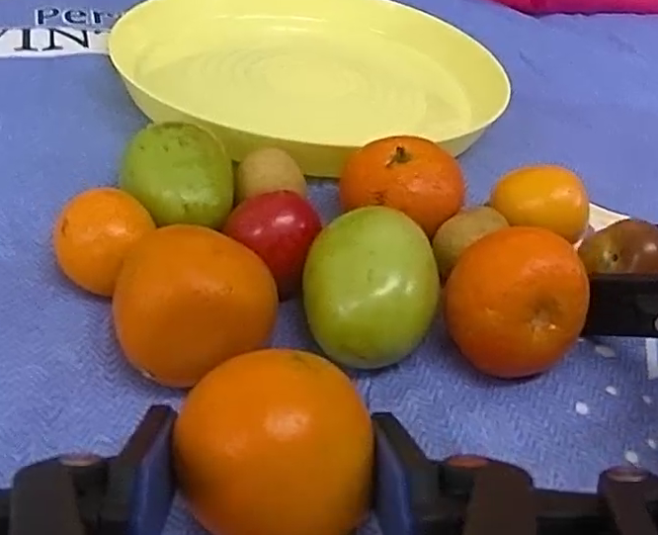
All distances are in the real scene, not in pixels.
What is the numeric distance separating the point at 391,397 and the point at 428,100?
0.622ft

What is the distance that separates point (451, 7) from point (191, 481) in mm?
391

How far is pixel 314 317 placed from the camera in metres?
0.192

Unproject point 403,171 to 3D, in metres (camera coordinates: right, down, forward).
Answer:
(0.024, -0.031, 0.235)

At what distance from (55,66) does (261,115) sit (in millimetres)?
101

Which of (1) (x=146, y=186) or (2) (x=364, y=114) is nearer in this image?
(1) (x=146, y=186)

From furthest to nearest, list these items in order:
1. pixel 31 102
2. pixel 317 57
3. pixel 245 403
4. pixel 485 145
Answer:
pixel 317 57
pixel 485 145
pixel 31 102
pixel 245 403

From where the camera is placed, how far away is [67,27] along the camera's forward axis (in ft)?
1.162

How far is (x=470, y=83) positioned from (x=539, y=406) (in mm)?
200

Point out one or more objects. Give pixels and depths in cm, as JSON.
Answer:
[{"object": "plate", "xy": [309, 76], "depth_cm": 34.5}]

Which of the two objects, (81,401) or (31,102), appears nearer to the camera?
(81,401)

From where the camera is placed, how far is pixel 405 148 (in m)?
0.242

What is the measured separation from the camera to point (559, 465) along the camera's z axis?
0.590ft

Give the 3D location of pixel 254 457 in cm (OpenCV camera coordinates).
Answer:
(-1.3, 3.3, 12.5)

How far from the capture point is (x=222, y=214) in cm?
22.7

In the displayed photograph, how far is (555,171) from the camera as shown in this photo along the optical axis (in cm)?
25.0

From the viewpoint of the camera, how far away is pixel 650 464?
0.593ft

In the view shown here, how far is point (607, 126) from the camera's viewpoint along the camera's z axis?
361 mm
